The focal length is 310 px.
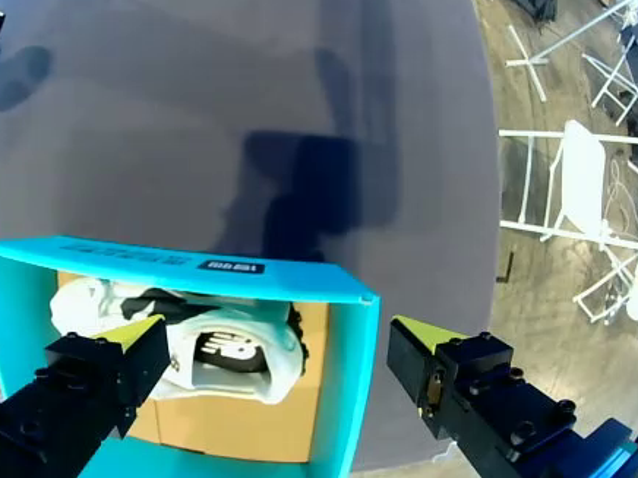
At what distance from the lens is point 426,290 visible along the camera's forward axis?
14.60 inches

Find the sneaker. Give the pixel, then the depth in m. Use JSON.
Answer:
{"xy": [218, 358], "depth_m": 0.289}

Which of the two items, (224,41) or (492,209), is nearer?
(224,41)

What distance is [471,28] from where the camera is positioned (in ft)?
1.198

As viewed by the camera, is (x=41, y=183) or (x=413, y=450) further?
(x=413, y=450)

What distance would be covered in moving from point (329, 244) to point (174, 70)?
0.286m

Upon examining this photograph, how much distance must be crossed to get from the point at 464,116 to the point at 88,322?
51.4 centimetres

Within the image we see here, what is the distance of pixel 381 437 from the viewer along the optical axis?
37.8cm

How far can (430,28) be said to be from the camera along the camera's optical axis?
35.4 centimetres

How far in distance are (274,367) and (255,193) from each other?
188mm

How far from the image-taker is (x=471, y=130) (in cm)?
37.0

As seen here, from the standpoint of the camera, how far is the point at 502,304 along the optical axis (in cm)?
127.6

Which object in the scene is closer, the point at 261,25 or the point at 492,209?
the point at 261,25

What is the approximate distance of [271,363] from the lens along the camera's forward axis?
0.777 ft

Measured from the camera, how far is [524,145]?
1.240m

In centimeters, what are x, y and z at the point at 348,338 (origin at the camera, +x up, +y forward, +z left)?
(-8.8, 26.5, -2.8)

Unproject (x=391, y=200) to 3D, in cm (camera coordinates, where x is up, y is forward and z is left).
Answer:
(4.3, 35.7, -8.6)

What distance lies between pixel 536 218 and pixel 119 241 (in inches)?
65.00
